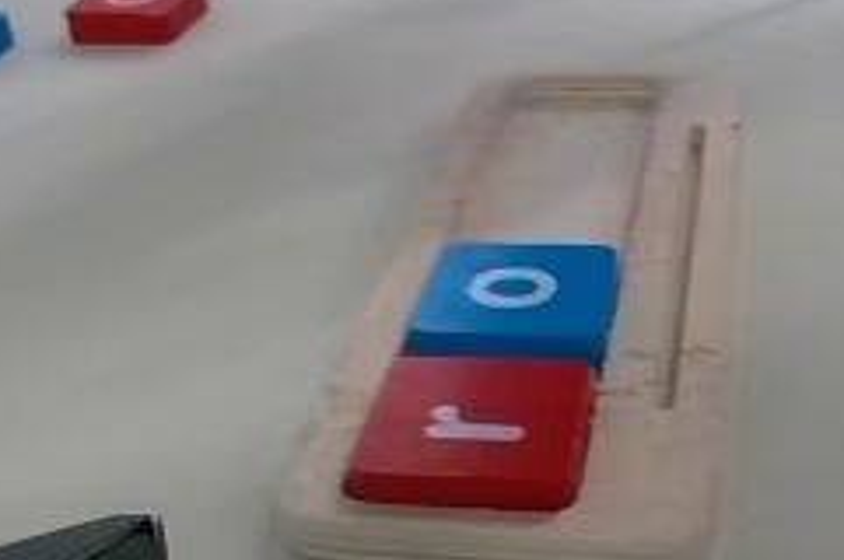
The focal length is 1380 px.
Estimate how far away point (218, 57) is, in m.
0.337
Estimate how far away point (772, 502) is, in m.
0.185
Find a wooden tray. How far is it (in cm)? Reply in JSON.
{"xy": [628, 162], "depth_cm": 26.4}
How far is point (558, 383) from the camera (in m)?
0.192
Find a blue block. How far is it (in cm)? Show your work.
Position in the image: (499, 295)
Opposite edges: (421, 295), (613, 306)
Size in the image = sqrt((613 - 421)^2 + (306 - 295)^2) = 192 px
Real size: about 3.0 cm
Distance = focal length * real size / size in the image = 1380 * 3.0 / 192 = 21.6 cm
